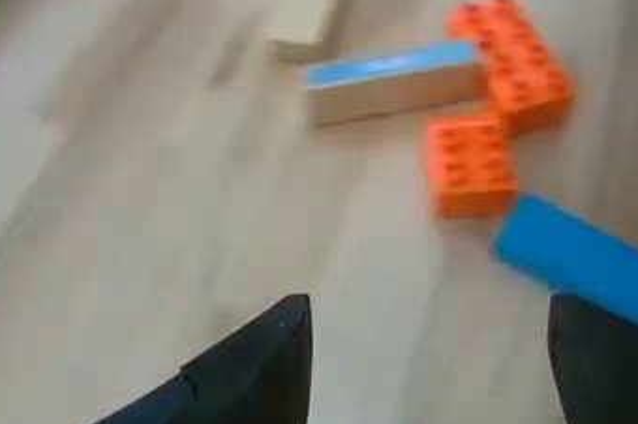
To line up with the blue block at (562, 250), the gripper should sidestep right.
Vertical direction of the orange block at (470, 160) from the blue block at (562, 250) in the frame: up
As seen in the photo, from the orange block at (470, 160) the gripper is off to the left.
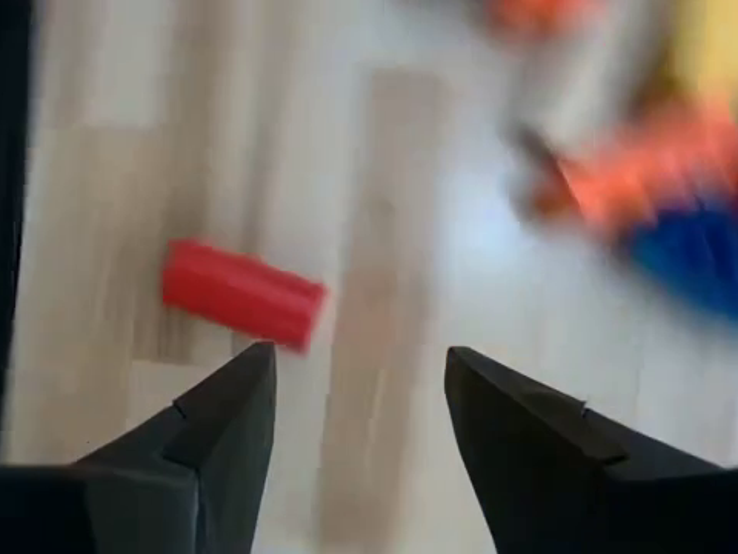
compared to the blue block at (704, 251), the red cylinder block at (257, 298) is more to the left in this shot.
